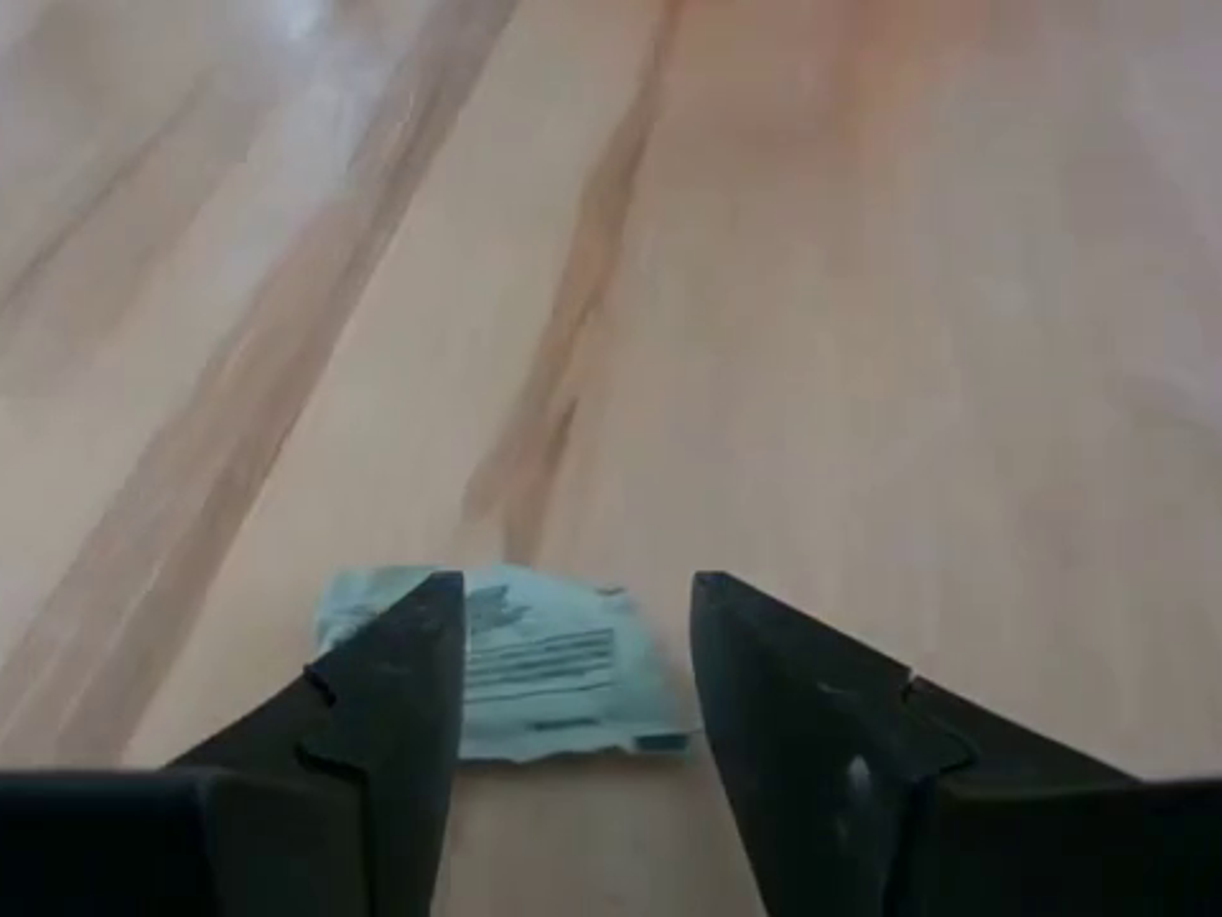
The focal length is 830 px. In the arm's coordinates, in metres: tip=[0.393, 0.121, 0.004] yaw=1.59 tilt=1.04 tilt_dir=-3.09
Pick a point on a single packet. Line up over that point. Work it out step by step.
Single packet: at (530, 668)
Spot straight below the gripper: (574, 639)
Gap right in the image ≈ -0.006 m
Gap up in the image ≈ -0.005 m
Image right, in the arm's axes = (cos(yaw), sin(yaw)) = (cos(1.59), sin(1.59)) = (-0.019, 1.000)
Image up, in the arm's axes = (-sin(yaw), cos(yaw)) = (-1.000, -0.019)
Move = gap right × image right + gap up × image up = -0.006 × (-0.019, 1.000) + (-0.005) × (-1.000, -0.019) = (0.005, -0.006) m
New position = tip + move = (0.393, 0.121) + (0.005, -0.006) = (0.398, 0.115) m
Length of the move = √(0.005² + (-0.006)²) = 0.008 m
Lined up before moving (within 0.02 m)? 0.008 < 0.02, so yes
